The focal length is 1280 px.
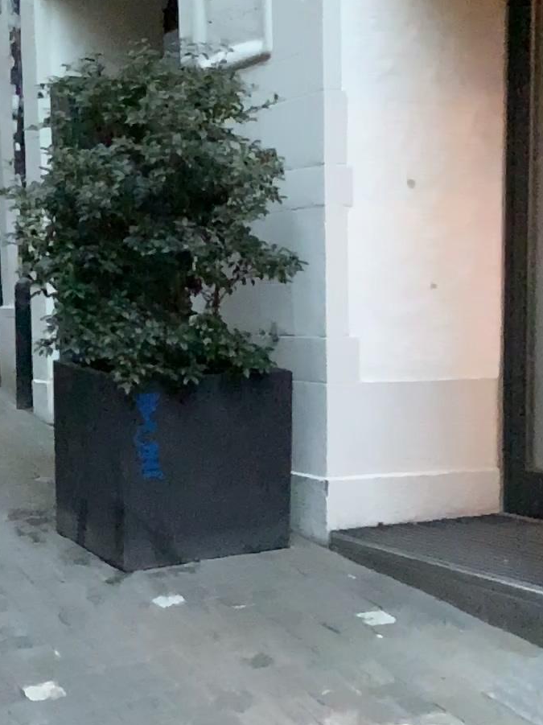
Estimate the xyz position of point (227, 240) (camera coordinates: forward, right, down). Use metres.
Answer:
(3.93, -0.14, -0.37)

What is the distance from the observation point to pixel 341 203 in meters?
4.24

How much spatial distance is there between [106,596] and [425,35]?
212cm

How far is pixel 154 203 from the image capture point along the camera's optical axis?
398 centimetres

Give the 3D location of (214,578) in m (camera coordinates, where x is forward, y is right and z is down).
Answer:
(3.87, -0.17, 0.66)

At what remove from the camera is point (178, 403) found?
13.1 ft

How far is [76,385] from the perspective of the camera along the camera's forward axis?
425cm

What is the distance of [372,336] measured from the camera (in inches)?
170

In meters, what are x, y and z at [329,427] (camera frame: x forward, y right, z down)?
(4.26, 0.19, 0.22)

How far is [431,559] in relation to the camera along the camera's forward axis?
12.6ft

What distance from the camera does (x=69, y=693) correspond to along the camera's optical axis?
3.00m

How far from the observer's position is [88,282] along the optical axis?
401cm

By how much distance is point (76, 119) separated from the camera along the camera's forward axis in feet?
13.0
